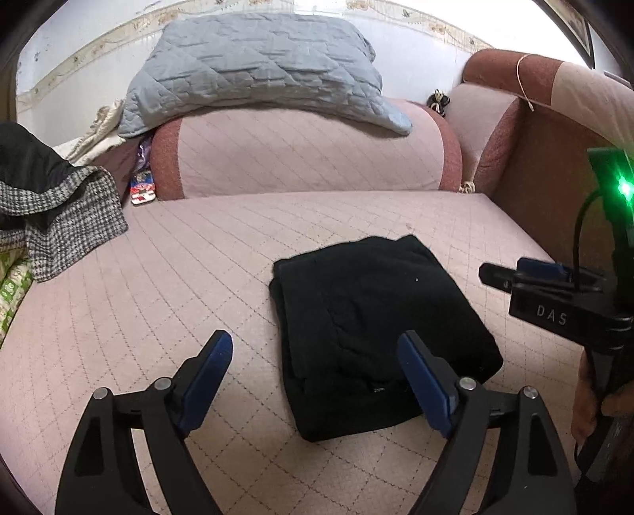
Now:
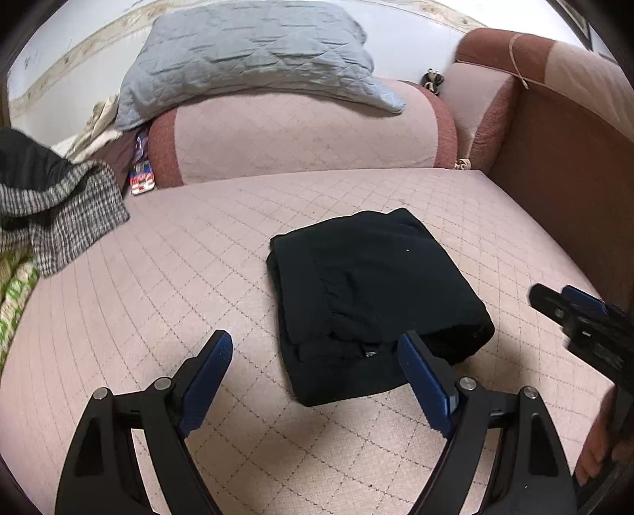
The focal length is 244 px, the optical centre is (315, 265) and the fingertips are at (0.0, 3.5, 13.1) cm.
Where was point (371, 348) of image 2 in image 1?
[379, 385]
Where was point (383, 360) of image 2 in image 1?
[390, 393]
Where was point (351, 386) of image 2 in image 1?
[356, 420]
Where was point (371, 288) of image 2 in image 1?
[380, 321]
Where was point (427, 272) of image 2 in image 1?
[437, 304]
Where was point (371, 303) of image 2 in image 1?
[378, 337]
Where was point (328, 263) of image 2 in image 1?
[335, 293]
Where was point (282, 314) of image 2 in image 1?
[286, 344]
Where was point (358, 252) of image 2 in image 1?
[366, 281]
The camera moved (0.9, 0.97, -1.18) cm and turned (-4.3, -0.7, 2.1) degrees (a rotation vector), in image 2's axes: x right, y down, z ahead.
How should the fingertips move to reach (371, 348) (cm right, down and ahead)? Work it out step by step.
Match in image 1: (379, 385)
Lens distortion: too large to triangulate
Depth: about 17.7 cm
Right of the camera: about 4.4 cm
Down from the camera: about 6.4 cm
From the fingertips = (right, down, depth) - fingertips = (4.4, 6.4, 17.7) - (0.0, 3.5, 13.1) = (4.4, 2.9, 4.6) cm
Between the fingers? no
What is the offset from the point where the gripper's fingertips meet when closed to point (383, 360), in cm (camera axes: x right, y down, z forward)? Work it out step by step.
Match in image 1: (390, 393)
Lens distortion: too large to triangulate
Depth: about 18.3 cm
Right of the camera: about 5.6 cm
Down from the camera: about 7.8 cm
From the fingertips = (right, down, depth) - fingertips = (5.6, 7.8, 18.3) - (0.0, 3.5, 13.1) = (5.6, 4.3, 5.2) cm
Between the fingers? no
